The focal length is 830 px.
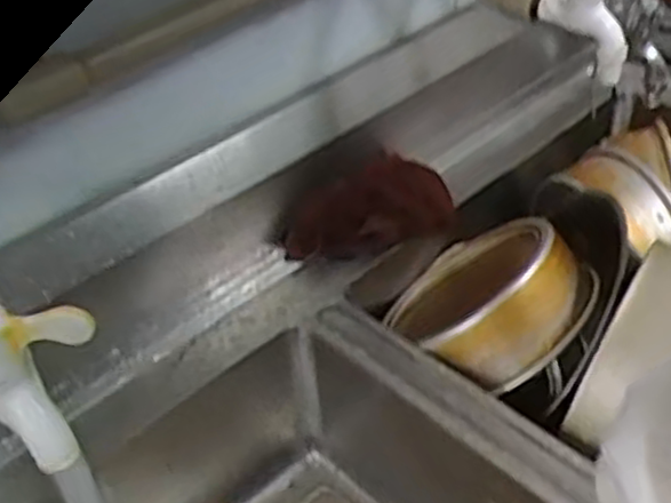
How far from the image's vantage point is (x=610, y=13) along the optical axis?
24.14 inches

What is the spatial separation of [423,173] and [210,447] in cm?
35.6

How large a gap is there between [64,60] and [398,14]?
0.361 meters

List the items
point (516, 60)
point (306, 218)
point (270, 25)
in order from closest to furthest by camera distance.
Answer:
point (270, 25), point (306, 218), point (516, 60)

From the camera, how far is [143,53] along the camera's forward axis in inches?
24.63

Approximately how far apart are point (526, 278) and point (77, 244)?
369mm

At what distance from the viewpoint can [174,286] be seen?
2.482 feet

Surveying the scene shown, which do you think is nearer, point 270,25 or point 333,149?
point 270,25

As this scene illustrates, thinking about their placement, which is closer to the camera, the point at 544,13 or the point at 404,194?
the point at 544,13

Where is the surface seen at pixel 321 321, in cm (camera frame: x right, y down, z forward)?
(-1.2, 6.3, 74.3)

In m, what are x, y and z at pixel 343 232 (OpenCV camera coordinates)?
(0.008, -0.019, 0.823)

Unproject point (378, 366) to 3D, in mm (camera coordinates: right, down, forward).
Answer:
(37, 97, 699)

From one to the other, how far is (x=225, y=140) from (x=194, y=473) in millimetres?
304

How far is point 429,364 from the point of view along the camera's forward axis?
69.7 centimetres

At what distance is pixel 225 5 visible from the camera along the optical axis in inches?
25.26

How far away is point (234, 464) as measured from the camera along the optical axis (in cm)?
81.3

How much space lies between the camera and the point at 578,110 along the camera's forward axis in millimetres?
961

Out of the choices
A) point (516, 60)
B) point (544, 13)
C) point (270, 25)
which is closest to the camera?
point (544, 13)

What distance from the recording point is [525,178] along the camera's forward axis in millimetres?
918

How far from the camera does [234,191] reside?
0.749 metres

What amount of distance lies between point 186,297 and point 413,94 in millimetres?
304

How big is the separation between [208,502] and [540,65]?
61.3cm

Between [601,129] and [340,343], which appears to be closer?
[340,343]
